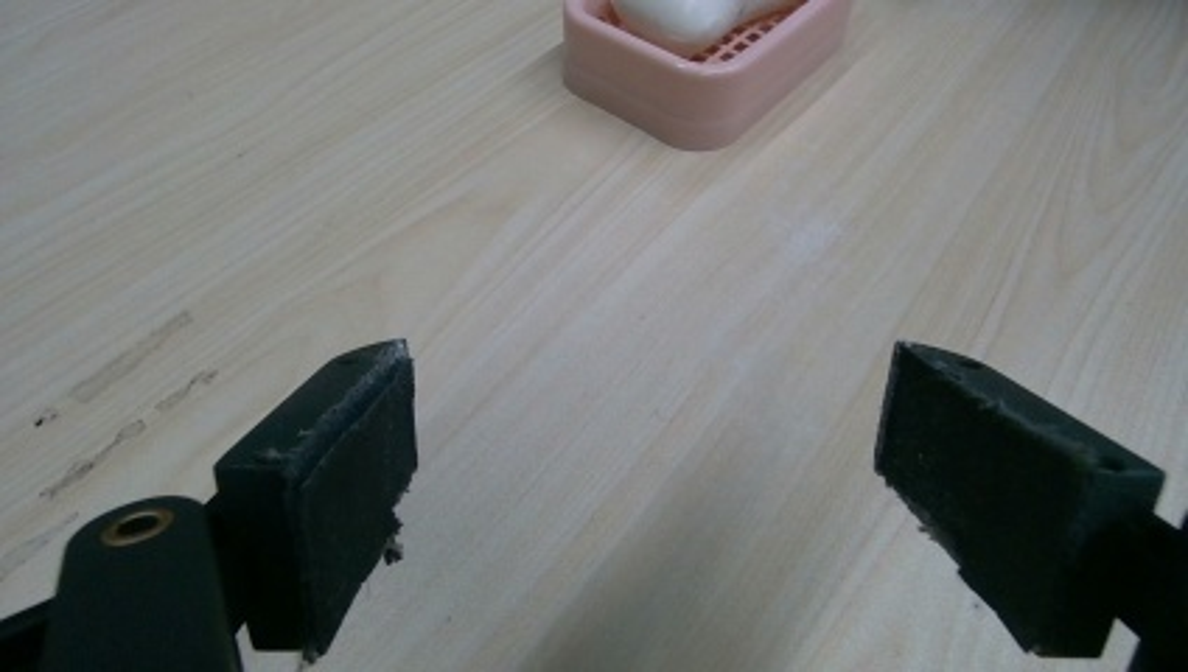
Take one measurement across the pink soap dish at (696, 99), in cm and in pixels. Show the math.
Actual size ≈ 10.6 cm
Edge pixels: (564, 75), (808, 75)
Apparent size = 808 - 564 = 244 px
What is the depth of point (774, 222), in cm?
22.6
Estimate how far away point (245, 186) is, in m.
0.238
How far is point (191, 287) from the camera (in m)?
0.212
